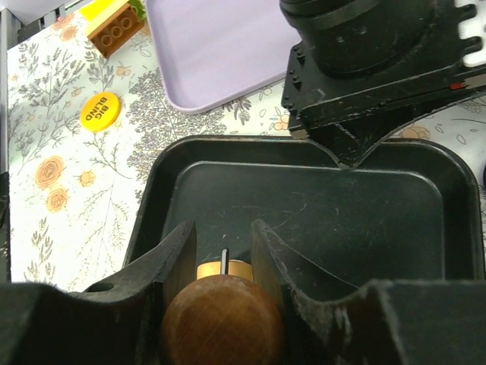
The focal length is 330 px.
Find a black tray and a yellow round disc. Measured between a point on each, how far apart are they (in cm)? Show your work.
Black tray: pixel (381, 220), depth ≈ 23.7 cm
Yellow round disc: pixel (102, 108), depth ≈ 36.7 cm
Gap across the image ≈ 27.5 cm
Depth gap = 36.7 - 23.7 = 13.0 cm
Total distance = √(gap across the image² + depth gap²) = √(27.5² + 13.0²) = 30.4 cm
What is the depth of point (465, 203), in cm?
20.7
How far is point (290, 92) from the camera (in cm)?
18.7
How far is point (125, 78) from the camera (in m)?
0.382
